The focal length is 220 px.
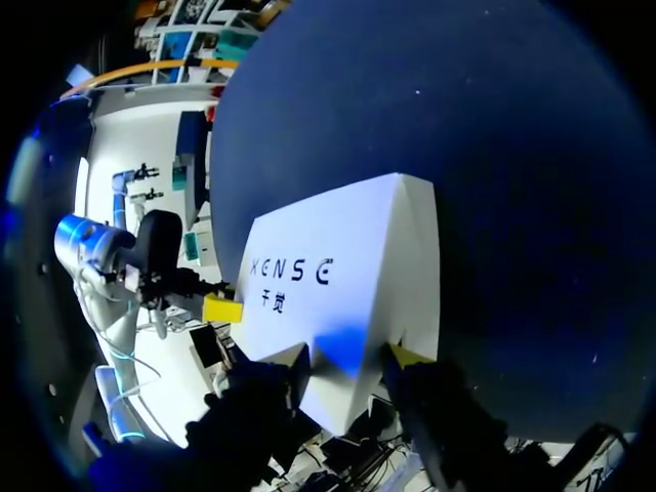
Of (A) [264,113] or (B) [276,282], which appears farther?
(A) [264,113]

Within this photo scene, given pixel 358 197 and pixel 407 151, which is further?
pixel 407 151

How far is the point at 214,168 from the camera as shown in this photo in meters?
0.550

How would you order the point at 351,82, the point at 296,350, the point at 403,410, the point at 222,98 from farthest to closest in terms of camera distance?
the point at 222,98, the point at 351,82, the point at 296,350, the point at 403,410

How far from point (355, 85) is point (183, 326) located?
6.143 feet

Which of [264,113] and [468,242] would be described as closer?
[468,242]

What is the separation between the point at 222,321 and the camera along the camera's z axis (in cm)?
17.7

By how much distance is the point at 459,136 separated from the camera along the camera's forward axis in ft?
0.349

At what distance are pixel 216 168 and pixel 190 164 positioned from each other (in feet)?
3.015

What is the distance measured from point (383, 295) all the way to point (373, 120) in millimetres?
142

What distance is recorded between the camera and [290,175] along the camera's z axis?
0.244 metres

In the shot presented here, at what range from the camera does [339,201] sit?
12.5cm

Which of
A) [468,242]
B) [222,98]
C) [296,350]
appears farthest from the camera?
[222,98]

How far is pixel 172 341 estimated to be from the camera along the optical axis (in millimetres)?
2174

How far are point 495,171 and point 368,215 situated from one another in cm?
8.5

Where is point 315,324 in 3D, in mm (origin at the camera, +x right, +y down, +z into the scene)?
(-16, 35, 118)

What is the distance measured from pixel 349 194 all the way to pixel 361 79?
0.431 feet

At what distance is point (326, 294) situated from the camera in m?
0.117

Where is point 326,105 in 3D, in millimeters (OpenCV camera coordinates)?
(-17, -165, 179)

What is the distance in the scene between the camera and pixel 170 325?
4.048ft

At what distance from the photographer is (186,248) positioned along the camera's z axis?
215.6 centimetres

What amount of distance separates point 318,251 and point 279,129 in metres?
0.225

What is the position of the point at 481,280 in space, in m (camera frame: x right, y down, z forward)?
(0.089, 0.011, 0.118)
